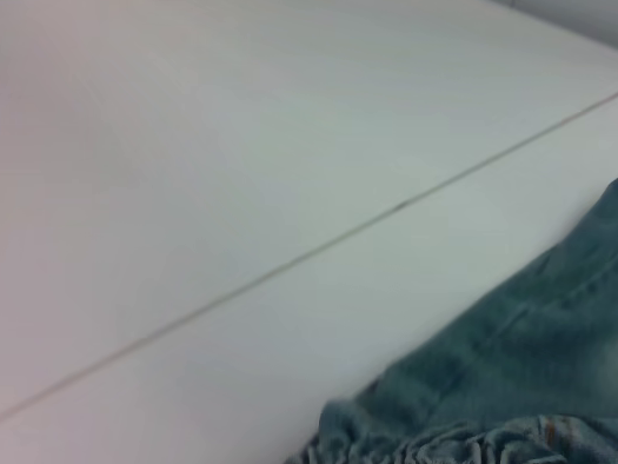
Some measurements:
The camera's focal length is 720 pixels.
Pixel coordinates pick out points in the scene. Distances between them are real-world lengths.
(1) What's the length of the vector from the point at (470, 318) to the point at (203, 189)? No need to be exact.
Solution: approximately 23 centimeters
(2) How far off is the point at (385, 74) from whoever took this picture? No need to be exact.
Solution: approximately 75 centimeters
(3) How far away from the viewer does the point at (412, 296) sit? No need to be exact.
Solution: approximately 47 centimeters
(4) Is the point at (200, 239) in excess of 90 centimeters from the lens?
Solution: nope
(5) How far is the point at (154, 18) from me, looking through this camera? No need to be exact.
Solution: approximately 81 centimeters
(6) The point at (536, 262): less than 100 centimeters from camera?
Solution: yep
